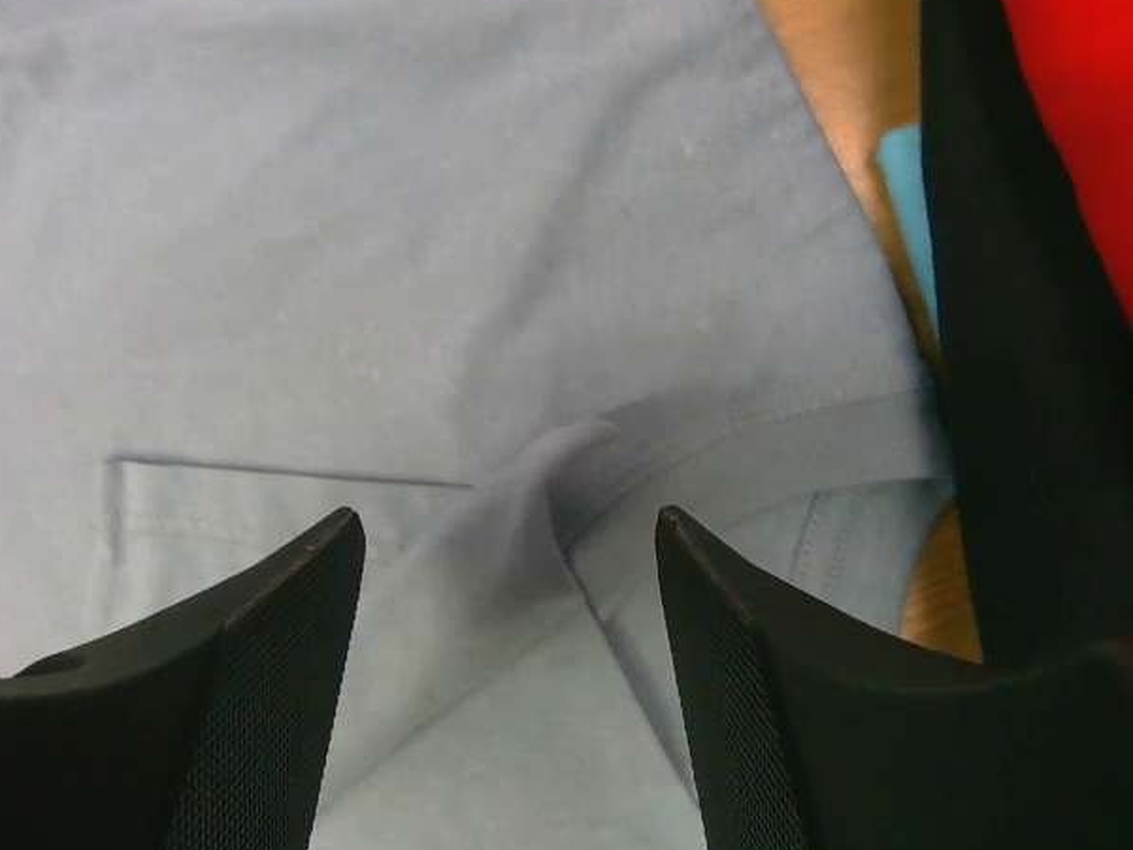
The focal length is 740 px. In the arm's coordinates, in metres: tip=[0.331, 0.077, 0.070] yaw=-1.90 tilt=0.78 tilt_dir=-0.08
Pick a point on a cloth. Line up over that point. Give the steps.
Cloth: at (1034, 334)
Spot straight below the gripper: (560, 478)
Error right in the image ≈ 0.100 m
Error up in the image ≈ 0.036 m
Image right, in the arm's axes = (cos(yaw), sin(yaw)) = (cos(-1.90), sin(-1.90)) = (-0.323, -0.946)
Image up, in the arm's axes = (-sin(yaw), cos(yaw)) = (0.946, -0.323)
Move = error right * image right + error up * image up = 0.100 * (-0.323, -0.946) + 0.036 * (0.946, -0.323) = (0.002, -0.106) m
Goal = tip + move = (0.331, 0.077) + (0.002, -0.106) = (0.333, -0.029) m
Length of the move = sqrt(0.002^2 + (-0.106)^2) = 0.106 m
Lined up before moving (within 0.02 m)? 0.106 >= 0.02, so no
